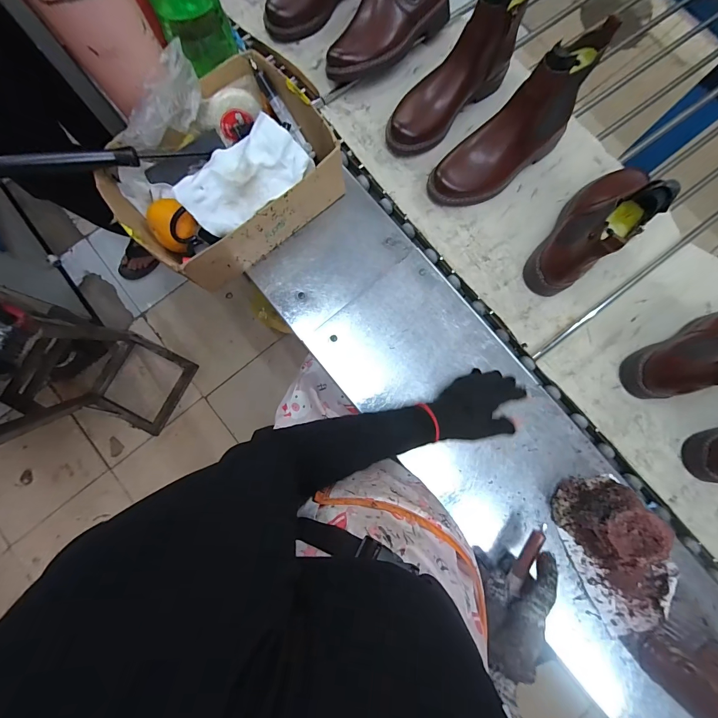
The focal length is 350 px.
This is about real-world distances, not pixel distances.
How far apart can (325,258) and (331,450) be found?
0.301 m

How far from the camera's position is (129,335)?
3.693 ft

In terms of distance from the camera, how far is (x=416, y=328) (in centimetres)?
51.8

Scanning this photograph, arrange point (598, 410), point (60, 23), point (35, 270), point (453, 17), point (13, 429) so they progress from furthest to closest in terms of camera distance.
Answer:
1. point (35, 270)
2. point (13, 429)
3. point (453, 17)
4. point (598, 410)
5. point (60, 23)

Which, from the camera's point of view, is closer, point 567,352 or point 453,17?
point 567,352

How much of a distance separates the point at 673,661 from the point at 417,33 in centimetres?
98.2

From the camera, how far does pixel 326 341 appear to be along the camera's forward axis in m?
0.516

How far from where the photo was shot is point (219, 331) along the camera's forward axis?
122.6cm

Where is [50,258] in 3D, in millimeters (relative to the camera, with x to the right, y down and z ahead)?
(-1003, -327, 1123)

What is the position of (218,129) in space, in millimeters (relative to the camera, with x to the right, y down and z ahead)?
(-198, -322, 486)

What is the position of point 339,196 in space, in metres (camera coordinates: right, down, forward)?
(-0.030, -0.254, 0.540)

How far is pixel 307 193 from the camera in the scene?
18.36 inches

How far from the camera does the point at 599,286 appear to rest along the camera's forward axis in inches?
22.14

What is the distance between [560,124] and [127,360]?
1.367 metres

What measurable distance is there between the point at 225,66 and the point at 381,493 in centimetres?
57.8

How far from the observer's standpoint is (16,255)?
1013 millimetres

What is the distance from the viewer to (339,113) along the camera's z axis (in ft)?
1.981

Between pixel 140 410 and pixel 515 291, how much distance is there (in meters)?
1.204

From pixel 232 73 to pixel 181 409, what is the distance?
3.379ft

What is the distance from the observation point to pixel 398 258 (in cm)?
53.3

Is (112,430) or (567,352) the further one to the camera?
(112,430)

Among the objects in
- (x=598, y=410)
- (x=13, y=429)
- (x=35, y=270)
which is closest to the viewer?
(x=598, y=410)

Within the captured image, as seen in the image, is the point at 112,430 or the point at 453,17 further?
the point at 112,430
